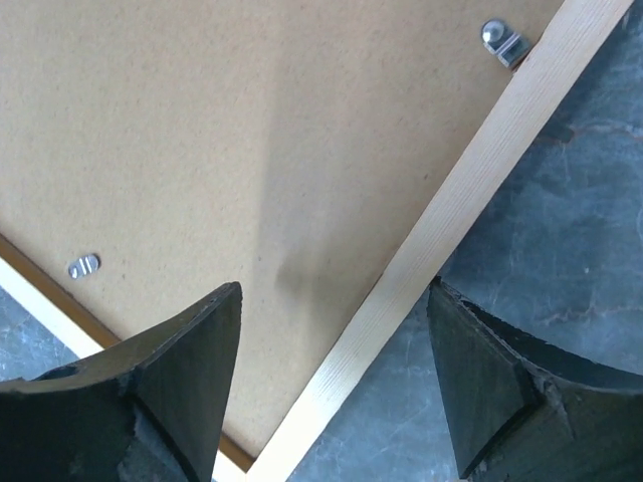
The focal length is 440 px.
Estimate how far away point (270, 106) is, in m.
0.159
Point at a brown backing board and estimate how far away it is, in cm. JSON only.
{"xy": [214, 141], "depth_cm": 16.9}
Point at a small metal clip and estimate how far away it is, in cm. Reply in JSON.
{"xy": [504, 42], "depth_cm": 13.2}
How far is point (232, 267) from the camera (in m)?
0.177
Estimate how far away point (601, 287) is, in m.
0.140
